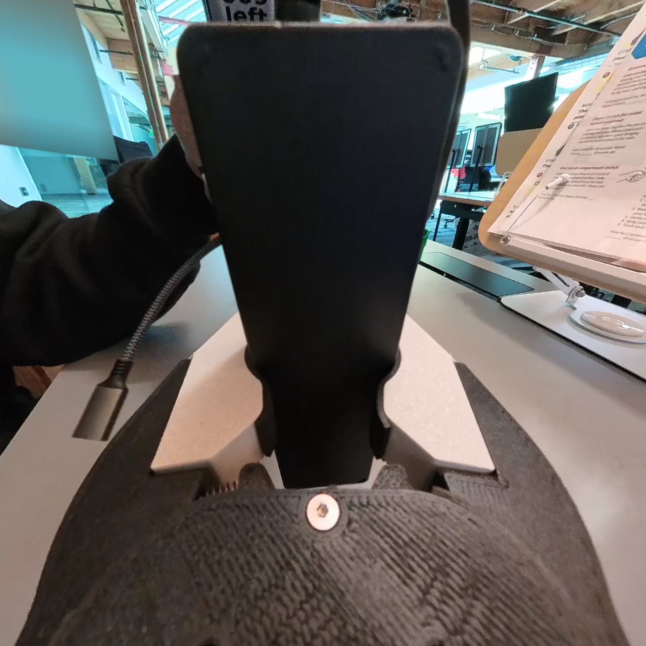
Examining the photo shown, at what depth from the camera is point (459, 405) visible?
2.94 inches

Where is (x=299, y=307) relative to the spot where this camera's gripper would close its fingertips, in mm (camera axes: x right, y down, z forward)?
(-6, 10, -81)

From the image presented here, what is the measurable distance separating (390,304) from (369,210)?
0.025 metres

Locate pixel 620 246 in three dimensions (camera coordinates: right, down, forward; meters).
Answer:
(0.293, -0.076, 0.267)

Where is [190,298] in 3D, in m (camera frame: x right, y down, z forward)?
(-0.210, -0.039, 0.430)

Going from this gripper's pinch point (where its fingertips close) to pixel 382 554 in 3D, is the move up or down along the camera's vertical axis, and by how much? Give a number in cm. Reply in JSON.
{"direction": "down", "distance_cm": 5.2}

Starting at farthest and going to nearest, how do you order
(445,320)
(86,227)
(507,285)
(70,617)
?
(507,285), (445,320), (86,227), (70,617)

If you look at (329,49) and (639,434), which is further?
(639,434)

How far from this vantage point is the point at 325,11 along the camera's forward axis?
408.8 centimetres

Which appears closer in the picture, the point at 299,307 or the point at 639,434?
the point at 299,307

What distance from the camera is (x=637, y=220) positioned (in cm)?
26.6

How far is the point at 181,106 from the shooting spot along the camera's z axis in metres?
0.137

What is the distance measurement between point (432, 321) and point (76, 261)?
1.345 ft

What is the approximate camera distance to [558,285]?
1.338ft

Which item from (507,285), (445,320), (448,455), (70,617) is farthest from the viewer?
(507,285)

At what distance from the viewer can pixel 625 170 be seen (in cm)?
28.6

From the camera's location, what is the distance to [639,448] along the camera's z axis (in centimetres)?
21.3

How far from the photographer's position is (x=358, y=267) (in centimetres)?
6.6

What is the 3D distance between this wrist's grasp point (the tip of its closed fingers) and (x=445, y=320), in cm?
29.2

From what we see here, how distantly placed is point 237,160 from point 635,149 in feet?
1.450

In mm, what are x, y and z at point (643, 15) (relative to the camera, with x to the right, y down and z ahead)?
(371, -356, 313)

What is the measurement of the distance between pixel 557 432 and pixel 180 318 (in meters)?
0.429

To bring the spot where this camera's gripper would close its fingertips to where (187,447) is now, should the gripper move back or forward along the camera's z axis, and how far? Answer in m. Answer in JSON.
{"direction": "back", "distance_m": 0.089}

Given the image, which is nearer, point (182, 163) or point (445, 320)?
point (182, 163)

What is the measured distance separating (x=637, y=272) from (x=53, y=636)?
39.4cm

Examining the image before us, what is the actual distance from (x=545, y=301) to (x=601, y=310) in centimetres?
6.9

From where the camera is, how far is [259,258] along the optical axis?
6.4cm
